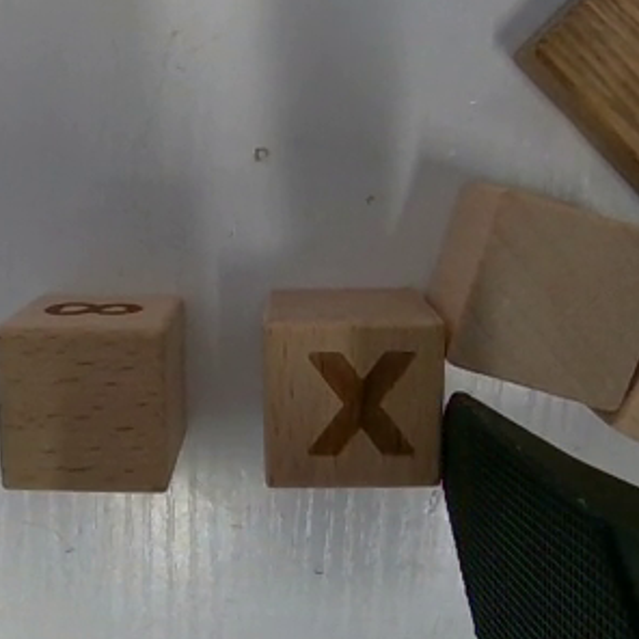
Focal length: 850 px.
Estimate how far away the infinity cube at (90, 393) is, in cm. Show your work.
True size: about 3.5 cm
Opposite edges: (90, 298), (90, 491)
Size in the image = 491 - 298 = 193 px
Depth = focal length * true size / size in the image = 850 * 3.5 / 193 = 15.4 cm
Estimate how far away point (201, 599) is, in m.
0.183
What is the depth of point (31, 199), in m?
0.167
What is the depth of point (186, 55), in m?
0.159
